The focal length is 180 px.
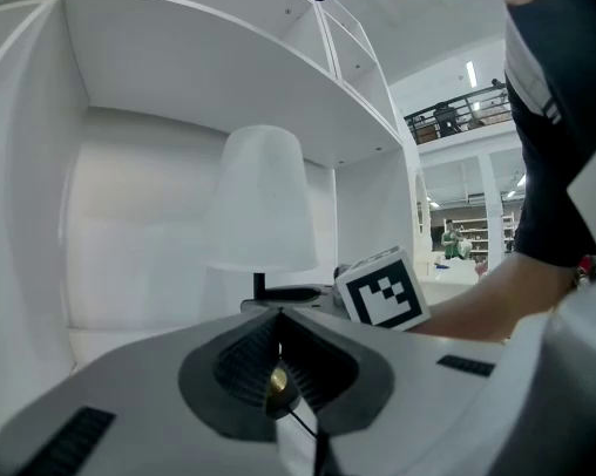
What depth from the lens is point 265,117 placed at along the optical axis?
30.1 centimetres

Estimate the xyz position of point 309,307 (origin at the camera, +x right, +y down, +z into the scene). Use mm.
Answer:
(12, 68, 168)

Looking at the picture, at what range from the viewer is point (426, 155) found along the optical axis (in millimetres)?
3041

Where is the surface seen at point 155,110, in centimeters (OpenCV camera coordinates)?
(-26.8, -24.1, 22.0)

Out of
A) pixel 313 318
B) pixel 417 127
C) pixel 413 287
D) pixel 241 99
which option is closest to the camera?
pixel 313 318

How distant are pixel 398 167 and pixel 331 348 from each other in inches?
19.49

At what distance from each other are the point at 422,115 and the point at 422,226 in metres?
3.454

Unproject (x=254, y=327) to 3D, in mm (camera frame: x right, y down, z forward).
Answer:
(-21, 45, 82)

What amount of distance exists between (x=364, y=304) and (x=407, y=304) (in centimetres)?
3.5

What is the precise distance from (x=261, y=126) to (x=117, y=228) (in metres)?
0.303

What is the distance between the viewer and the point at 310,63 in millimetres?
181

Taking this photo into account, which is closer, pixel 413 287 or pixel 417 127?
pixel 413 287

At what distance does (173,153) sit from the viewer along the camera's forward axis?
0.276 meters

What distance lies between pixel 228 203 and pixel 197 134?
0.269 metres

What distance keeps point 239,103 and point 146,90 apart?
0.556 feet

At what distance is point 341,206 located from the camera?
568 millimetres

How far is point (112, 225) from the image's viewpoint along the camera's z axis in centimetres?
21.2

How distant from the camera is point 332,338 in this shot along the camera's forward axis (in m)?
0.074

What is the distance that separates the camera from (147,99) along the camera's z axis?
0.609 ft

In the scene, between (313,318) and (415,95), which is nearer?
(313,318)

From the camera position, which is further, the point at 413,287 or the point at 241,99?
the point at 241,99

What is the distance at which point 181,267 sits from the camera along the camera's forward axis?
301 mm

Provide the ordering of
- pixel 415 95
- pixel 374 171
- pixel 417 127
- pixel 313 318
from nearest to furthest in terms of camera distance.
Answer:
pixel 313 318, pixel 374 171, pixel 417 127, pixel 415 95
